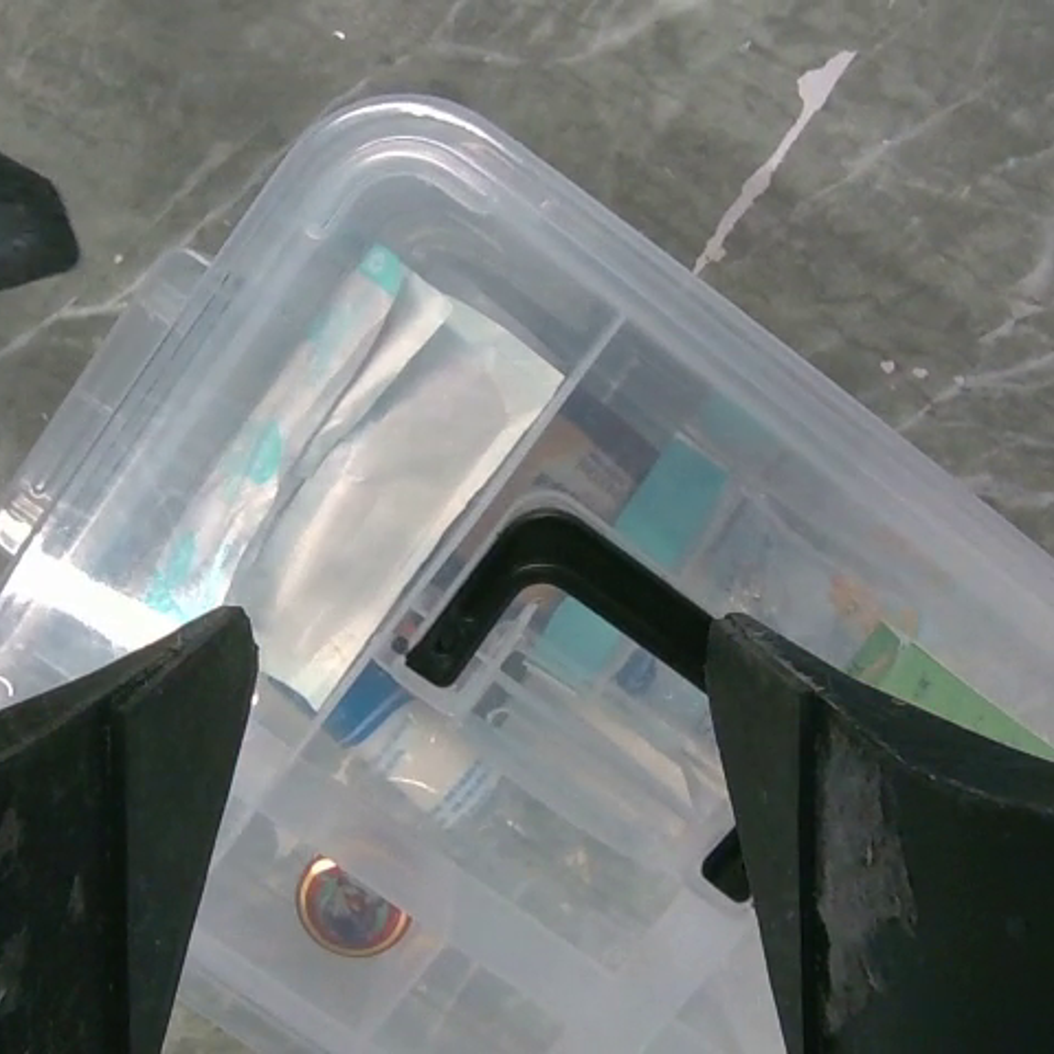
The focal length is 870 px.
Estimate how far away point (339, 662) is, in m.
0.162
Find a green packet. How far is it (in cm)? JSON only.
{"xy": [888, 664], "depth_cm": 16.0}
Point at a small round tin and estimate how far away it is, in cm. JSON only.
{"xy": [348, 921], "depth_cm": 18.6}
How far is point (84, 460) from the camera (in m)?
0.159
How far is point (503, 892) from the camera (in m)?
0.168
